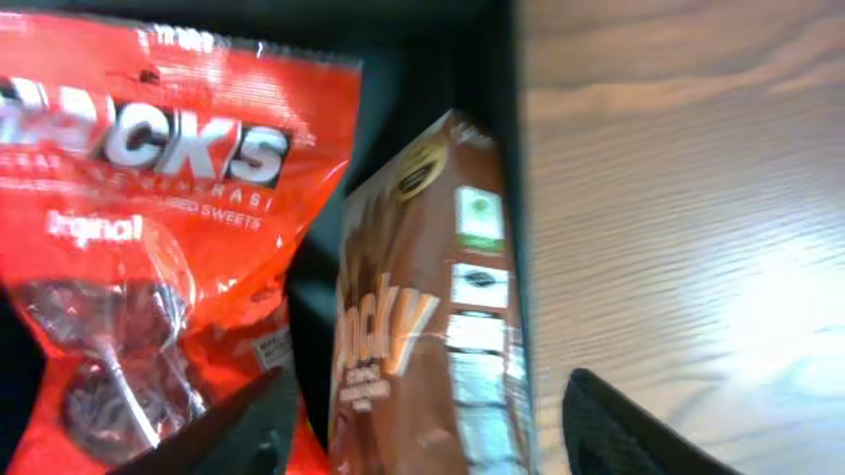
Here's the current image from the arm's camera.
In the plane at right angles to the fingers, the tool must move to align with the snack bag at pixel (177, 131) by 2.8 in left and 1.8 in up.
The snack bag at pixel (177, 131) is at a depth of 4.9 in.
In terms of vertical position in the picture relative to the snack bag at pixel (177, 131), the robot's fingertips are further down.
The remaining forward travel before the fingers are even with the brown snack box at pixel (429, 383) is 0.7 in.
